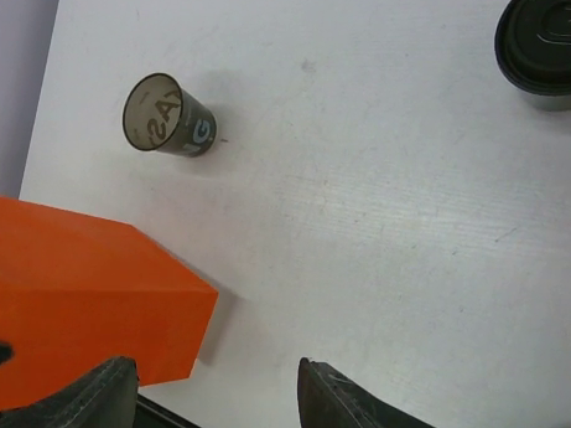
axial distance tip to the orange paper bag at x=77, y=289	16.8 centimetres.
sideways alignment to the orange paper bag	11.7 centimetres left.
